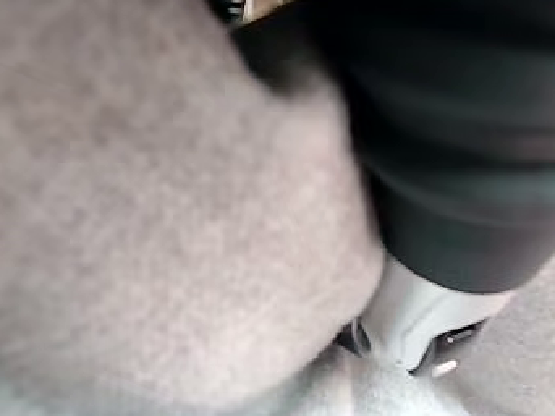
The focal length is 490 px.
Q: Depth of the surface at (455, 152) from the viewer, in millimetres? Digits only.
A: 68
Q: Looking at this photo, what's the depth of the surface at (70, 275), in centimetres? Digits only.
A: 6.1
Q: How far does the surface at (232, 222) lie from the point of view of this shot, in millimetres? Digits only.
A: 73
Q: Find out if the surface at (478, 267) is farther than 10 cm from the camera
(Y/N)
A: N
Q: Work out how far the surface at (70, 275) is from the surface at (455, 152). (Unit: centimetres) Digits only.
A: 5.3
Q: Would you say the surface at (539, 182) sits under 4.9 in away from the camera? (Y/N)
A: Y
